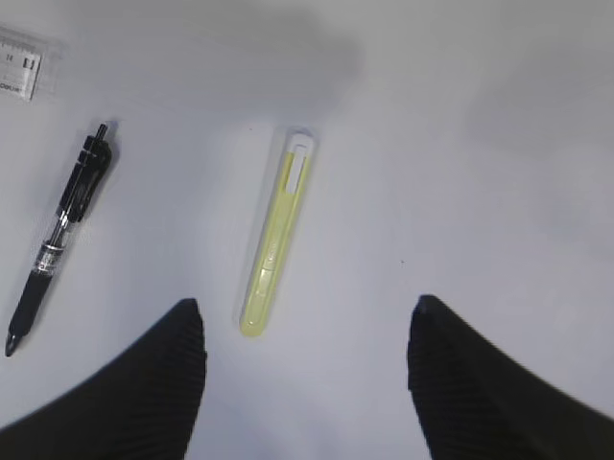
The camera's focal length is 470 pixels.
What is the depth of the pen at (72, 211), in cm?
27.4
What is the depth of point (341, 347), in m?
0.303
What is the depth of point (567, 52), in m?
0.288
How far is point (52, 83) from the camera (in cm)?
26.5
